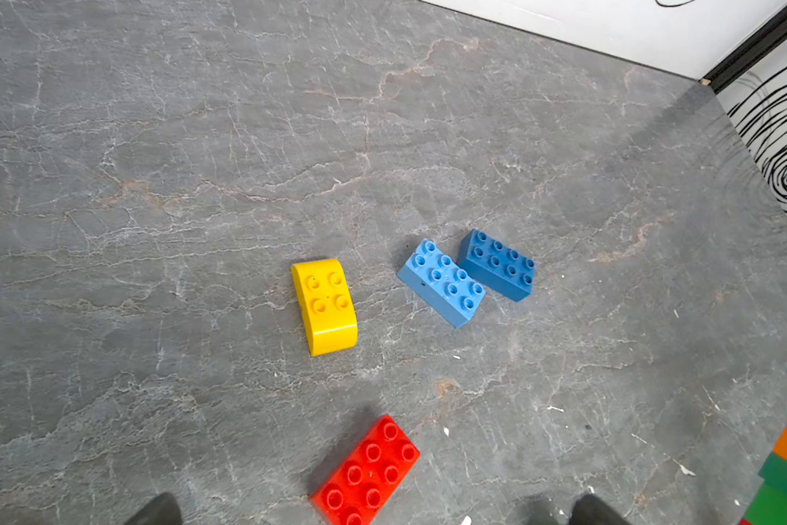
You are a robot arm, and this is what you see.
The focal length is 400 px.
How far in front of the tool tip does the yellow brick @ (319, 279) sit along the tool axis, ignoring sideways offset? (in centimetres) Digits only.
18.3
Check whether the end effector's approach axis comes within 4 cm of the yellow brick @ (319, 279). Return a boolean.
False
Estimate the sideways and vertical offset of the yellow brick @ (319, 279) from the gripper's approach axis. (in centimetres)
3.9 left, 3.5 down
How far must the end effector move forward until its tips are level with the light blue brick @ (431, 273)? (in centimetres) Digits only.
21.2
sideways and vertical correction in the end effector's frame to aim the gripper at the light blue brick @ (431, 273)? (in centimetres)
4.2 right, 4.6 down
